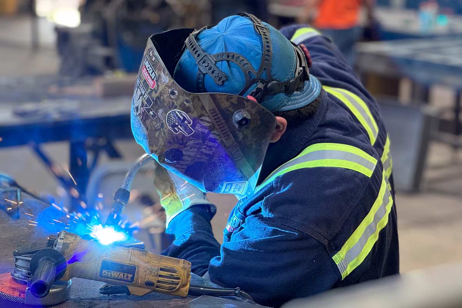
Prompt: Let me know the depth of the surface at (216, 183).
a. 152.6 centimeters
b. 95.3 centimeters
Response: a

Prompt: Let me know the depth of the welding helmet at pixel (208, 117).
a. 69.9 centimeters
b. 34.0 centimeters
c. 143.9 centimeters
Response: c

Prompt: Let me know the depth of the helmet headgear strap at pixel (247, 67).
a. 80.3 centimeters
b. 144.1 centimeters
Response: b

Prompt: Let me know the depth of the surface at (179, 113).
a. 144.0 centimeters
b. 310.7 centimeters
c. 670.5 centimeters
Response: a

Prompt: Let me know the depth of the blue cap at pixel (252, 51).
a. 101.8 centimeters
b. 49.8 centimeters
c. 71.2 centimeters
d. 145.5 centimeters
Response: d

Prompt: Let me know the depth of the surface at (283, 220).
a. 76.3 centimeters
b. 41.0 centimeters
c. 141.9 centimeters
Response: c

